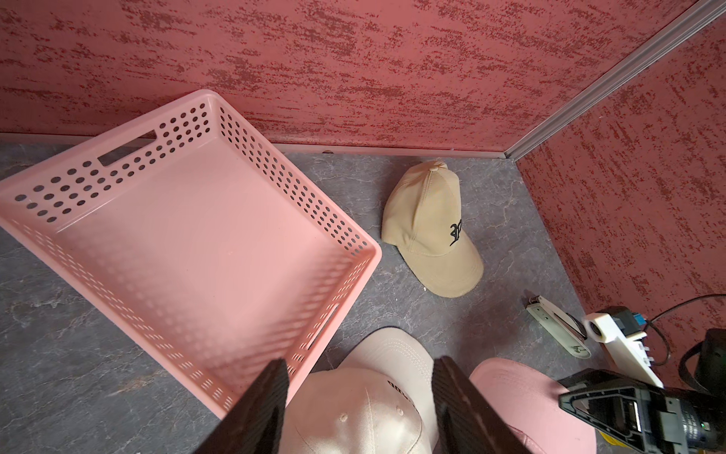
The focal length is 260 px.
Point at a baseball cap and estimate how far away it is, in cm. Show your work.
Location: (422, 212)
Endpoints: (409, 169), (445, 297)
Size in pixels = sqrt((445 - 409)**2 + (297 - 169)**2) = 133 px
Actual size ~ 23.3 cm
Depth = focal length * actual size / size in pixels = 260 * 23.3 / 133 = 45.5 cm
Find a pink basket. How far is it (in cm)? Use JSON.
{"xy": [195, 235], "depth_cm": 35.8}
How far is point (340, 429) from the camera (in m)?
0.253
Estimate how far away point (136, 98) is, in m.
0.345
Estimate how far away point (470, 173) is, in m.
0.661
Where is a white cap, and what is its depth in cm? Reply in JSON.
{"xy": [361, 407], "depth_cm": 27.7}
